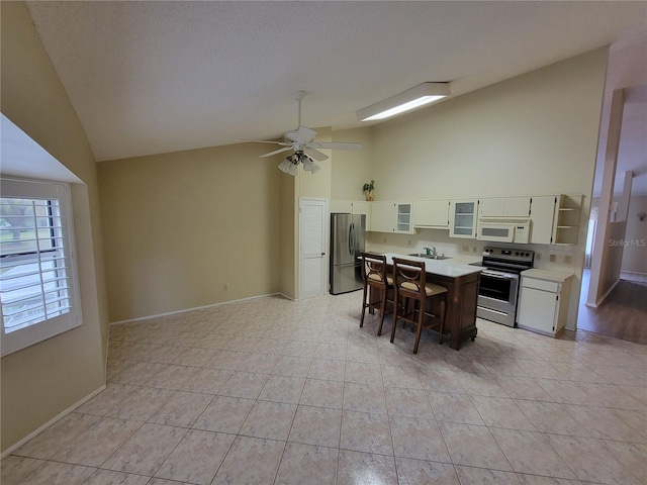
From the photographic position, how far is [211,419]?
2.11 metres

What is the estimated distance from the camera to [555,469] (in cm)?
172

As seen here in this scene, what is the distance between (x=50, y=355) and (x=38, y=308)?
38cm

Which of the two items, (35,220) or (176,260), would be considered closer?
(35,220)

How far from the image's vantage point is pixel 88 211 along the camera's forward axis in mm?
2340

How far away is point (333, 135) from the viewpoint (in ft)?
17.8

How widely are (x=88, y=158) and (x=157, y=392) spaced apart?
235 cm

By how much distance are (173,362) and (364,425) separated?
6.98 feet

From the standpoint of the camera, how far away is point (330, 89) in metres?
2.68

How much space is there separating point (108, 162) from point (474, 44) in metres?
4.44

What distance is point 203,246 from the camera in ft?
14.4

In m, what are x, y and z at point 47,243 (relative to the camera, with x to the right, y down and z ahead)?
(-2.10, 0.00, 2.03)

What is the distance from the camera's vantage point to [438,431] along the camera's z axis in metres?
2.00

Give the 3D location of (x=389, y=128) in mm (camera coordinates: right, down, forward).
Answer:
(1421, -2441, 5734)

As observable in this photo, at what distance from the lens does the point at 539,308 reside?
3.57 m

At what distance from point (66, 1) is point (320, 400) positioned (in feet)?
9.19

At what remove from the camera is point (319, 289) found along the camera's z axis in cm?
525

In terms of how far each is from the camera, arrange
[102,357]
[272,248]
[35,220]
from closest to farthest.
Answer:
1. [35,220]
2. [102,357]
3. [272,248]

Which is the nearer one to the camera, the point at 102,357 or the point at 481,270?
the point at 102,357

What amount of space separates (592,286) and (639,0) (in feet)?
15.0

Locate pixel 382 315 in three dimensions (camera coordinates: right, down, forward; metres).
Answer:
(0.78, 0.97, 3.54)

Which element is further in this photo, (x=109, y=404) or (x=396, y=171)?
(x=396, y=171)

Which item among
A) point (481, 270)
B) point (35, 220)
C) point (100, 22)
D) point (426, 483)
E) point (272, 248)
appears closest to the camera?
point (100, 22)
